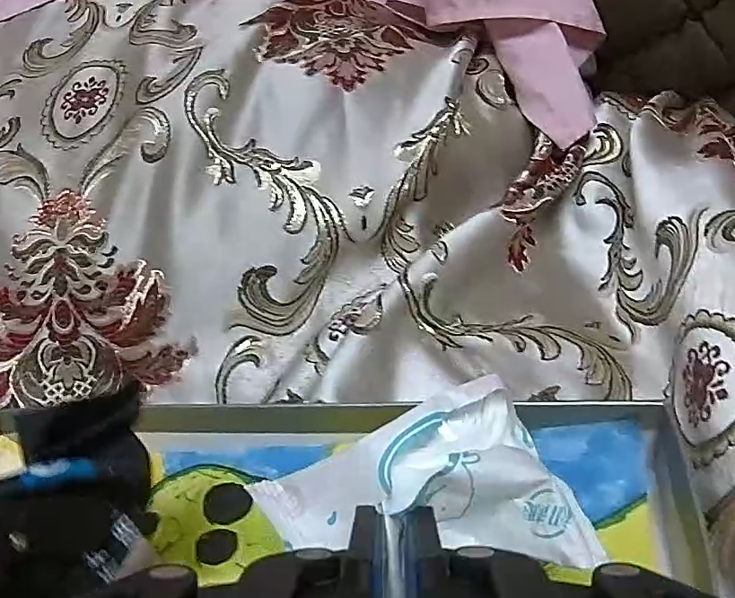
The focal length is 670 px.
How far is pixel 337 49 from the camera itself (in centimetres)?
43.3

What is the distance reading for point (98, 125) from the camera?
41.6 cm

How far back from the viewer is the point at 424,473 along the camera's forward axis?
156 mm

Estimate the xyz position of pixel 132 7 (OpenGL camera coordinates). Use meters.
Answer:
(-0.192, 0.242, -0.487)

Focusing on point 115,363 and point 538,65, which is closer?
point 115,363

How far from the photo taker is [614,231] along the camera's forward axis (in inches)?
16.45

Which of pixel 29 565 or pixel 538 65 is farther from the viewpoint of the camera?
pixel 538 65

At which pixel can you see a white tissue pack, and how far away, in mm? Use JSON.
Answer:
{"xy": [456, 478], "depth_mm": 154}

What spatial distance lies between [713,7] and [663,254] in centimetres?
22.9

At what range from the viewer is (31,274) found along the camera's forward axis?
38.8 cm

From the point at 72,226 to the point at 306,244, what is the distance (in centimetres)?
15.2

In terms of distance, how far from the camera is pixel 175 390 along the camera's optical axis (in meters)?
0.39

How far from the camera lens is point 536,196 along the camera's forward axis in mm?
415

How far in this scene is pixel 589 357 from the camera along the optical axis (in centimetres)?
32.9

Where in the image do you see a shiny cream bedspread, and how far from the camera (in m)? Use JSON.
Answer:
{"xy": [294, 244], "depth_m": 0.385}

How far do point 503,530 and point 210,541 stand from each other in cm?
16.6

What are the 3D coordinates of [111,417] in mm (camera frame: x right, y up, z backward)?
(-82, -36, -199)

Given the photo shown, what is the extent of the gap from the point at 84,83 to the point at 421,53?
0.24 meters

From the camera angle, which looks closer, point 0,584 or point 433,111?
point 0,584
